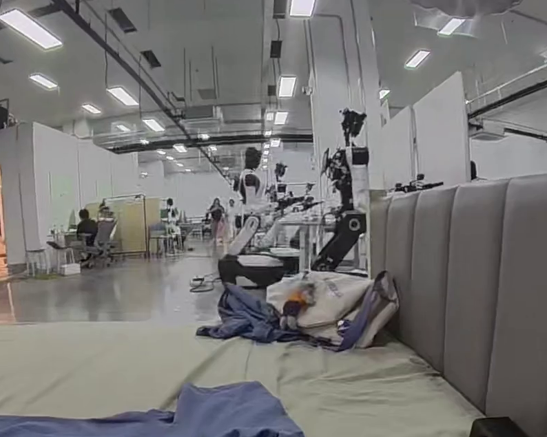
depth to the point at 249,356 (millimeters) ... 789
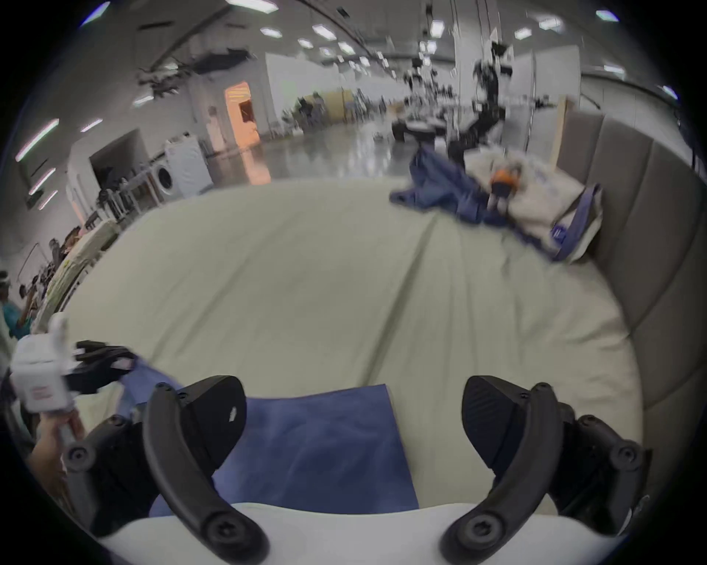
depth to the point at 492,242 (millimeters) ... 325
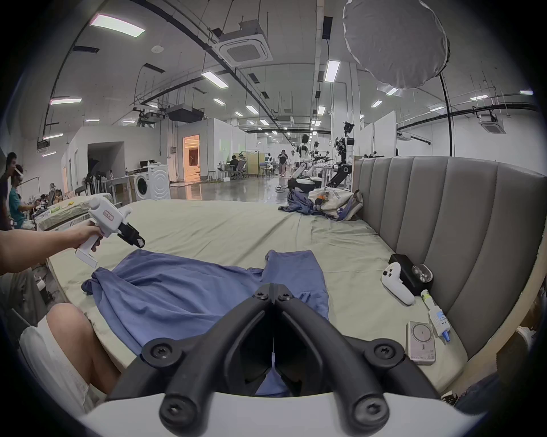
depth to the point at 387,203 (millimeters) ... 555
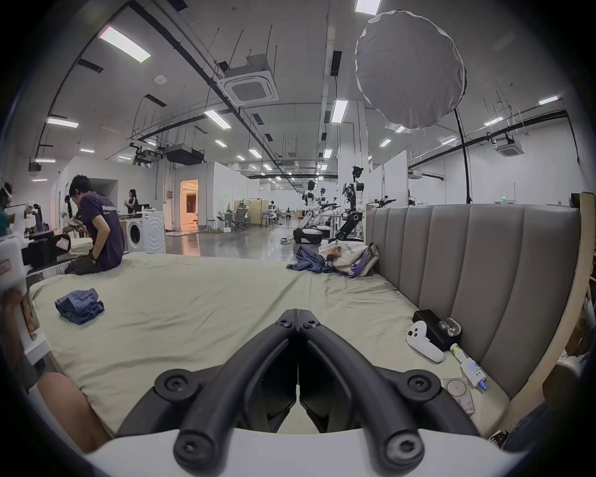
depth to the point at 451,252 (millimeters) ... 361
